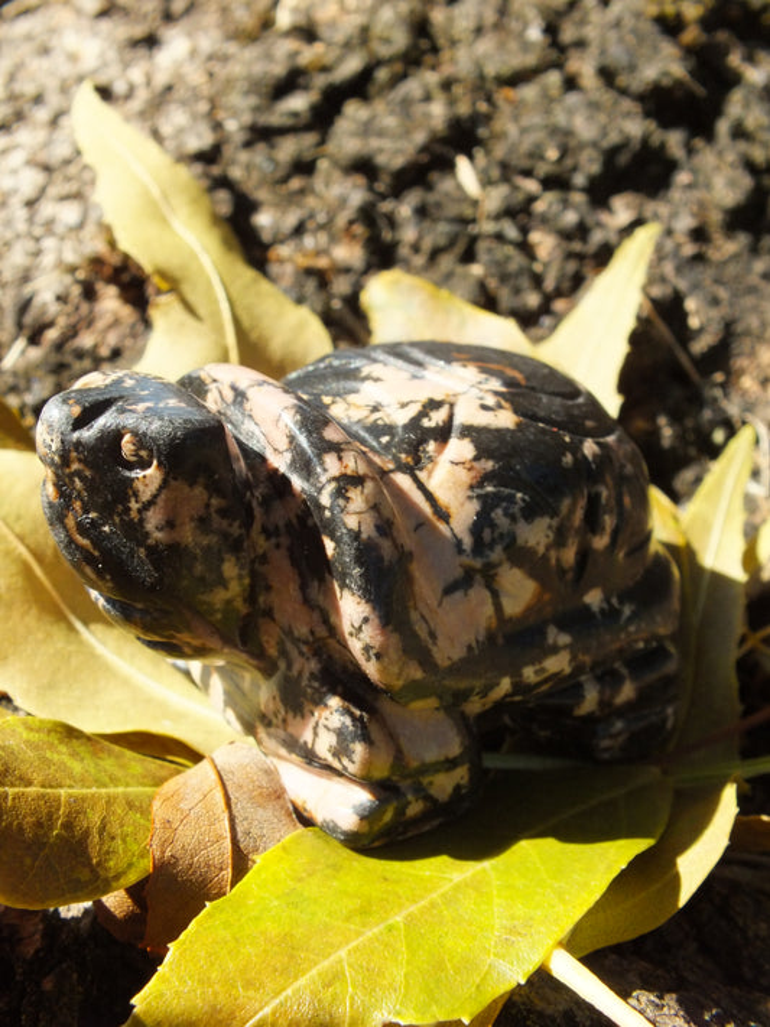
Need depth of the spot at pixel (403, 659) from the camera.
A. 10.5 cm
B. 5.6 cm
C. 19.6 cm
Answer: A
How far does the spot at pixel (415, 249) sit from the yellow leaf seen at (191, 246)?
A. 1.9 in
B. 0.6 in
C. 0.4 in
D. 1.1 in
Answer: D
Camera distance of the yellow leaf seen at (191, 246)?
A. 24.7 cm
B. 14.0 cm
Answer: B
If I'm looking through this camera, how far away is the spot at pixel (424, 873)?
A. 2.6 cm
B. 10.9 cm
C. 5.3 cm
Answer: B
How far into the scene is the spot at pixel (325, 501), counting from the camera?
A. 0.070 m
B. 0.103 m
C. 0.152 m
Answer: B
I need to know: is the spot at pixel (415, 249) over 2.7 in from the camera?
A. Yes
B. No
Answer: A
